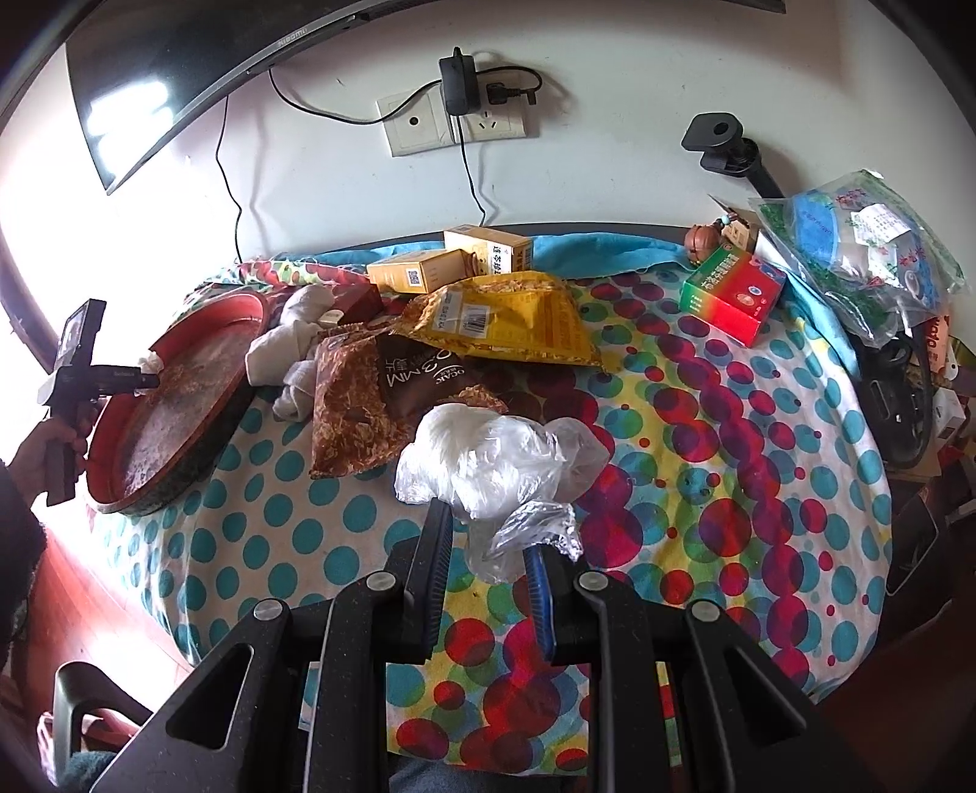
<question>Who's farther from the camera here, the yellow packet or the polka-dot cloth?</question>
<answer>the yellow packet</answer>
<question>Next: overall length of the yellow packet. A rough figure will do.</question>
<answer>122 mm</answer>
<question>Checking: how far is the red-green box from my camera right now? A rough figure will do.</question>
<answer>246 mm</answer>
